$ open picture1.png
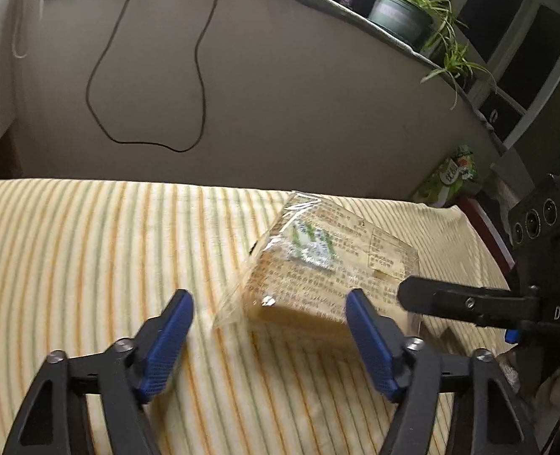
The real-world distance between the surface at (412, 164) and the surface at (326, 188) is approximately 29.8 centimeters.
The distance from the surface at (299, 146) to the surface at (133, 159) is 35.6 centimeters.
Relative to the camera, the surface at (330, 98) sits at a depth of 47.8 centimeters.
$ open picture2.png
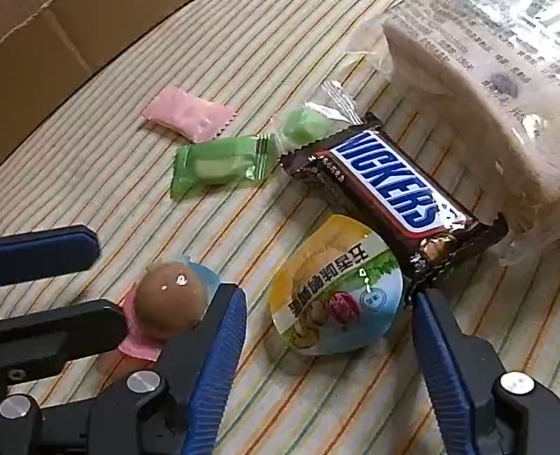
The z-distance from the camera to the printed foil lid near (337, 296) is 12.0 centimeters.
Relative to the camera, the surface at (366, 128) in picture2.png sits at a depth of 14.9 centimeters.
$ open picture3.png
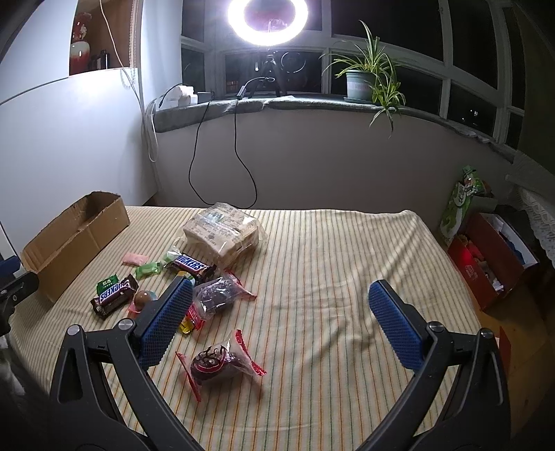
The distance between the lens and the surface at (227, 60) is 109.5 centimeters.
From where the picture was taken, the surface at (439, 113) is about 105.8 centimeters away.
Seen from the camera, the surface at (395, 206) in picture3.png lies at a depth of 69.1 centimeters.
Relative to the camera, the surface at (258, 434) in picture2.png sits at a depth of 12.2 centimeters.
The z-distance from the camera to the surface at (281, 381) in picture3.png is 15.4 centimeters.
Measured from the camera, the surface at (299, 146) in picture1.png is 56.4 centimeters away.
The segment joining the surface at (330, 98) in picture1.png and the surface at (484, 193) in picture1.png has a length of 90.5 centimeters.
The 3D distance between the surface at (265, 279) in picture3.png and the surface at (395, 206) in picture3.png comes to 62.7 centimeters.
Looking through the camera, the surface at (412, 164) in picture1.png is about 72.2 centimeters away.
